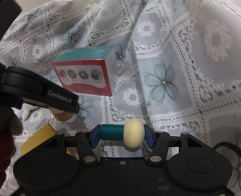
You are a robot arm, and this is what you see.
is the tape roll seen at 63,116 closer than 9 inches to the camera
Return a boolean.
True

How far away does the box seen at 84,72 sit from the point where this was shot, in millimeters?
210 millimeters

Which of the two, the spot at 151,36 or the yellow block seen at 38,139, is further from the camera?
The spot at 151,36

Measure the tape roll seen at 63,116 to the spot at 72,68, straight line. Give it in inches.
4.2 inches

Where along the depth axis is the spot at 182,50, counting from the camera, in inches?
5.3 inches

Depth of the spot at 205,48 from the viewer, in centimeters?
9.3 centimeters

